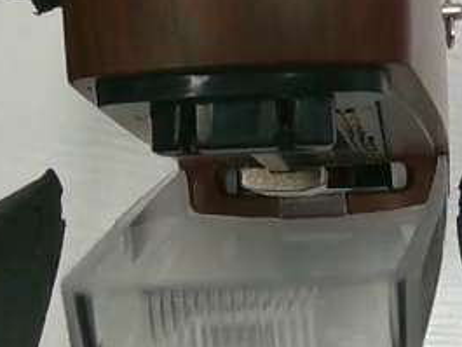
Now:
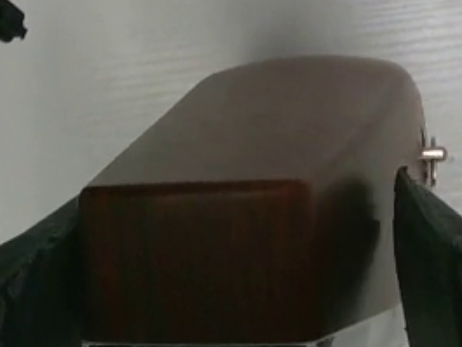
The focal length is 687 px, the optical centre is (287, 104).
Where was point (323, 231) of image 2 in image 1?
moved
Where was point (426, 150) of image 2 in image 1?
[457, 5]
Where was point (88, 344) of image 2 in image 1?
on the gripper
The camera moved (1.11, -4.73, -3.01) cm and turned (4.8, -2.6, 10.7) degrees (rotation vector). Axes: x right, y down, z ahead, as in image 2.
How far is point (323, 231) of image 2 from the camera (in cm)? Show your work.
Same point in image 1: it moved, so can't triangulate
Depth by eye ~ 11.2 cm
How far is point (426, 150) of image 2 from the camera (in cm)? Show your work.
Same point in image 1: (457, 5)
Lens distortion: small
Without the rotation = (457, 5) rotated by (-4.8, 2.6, -10.7) degrees = (472, 29)
Parallax in y = 29 - 150 = -121 px
Pixels from centre = 29 - 104 = -75 px
Depth = (focal length * move down - pixels from centre * move ahead) / parallax = (687 * (-4.73) - (-75) * (-3.01)) / (-121) = (-3249.51 - 225.75) / (-121) = -3475.26 / (-121) = 28.7 cm
